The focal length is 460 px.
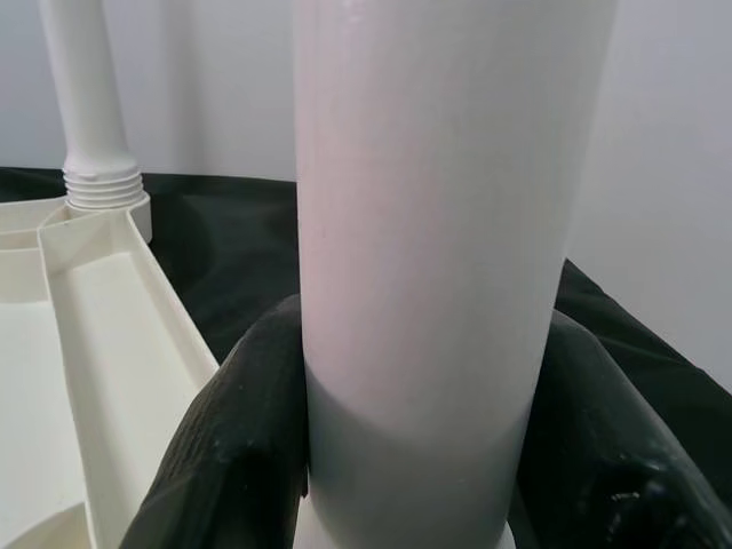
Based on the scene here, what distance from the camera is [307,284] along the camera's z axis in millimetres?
64

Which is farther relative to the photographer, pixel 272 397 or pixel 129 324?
pixel 129 324

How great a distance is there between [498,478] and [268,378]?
36 mm

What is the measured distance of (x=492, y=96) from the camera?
1.95 inches

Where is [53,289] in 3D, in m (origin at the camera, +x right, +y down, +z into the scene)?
(-0.224, 0.015, 0.327)

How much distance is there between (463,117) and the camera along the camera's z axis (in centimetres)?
5.0

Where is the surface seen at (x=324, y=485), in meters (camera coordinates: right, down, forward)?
(-0.007, 0.033, 0.070)

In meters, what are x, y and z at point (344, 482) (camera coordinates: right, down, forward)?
(-0.003, 0.031, 0.066)

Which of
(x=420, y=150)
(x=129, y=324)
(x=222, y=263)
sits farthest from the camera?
(x=222, y=263)

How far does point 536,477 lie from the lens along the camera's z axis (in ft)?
0.214

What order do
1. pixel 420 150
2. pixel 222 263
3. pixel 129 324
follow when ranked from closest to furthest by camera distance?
1. pixel 420 150
2. pixel 129 324
3. pixel 222 263

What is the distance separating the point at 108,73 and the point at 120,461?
0.940 feet

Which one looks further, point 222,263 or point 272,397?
point 222,263

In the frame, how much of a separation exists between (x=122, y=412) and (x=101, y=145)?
229 millimetres

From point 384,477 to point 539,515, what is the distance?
23 millimetres

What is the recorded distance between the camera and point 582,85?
5.3 centimetres

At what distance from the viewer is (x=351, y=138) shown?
5.3 centimetres

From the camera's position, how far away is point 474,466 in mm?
63

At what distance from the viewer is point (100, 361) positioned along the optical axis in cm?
26.4

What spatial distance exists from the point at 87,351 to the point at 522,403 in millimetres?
280

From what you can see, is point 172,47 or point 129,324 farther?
point 172,47

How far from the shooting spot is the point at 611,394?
6.0 cm

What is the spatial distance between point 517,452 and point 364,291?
0.035m
